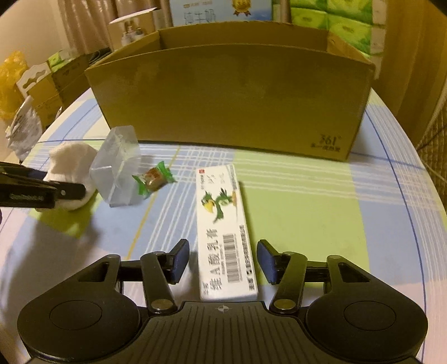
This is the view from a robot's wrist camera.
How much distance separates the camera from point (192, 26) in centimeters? 29.1
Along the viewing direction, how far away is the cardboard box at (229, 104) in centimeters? 20.2
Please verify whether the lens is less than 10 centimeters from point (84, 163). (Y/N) N
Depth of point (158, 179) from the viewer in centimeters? 21.8
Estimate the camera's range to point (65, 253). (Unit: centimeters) 17.5
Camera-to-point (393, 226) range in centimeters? 16.5
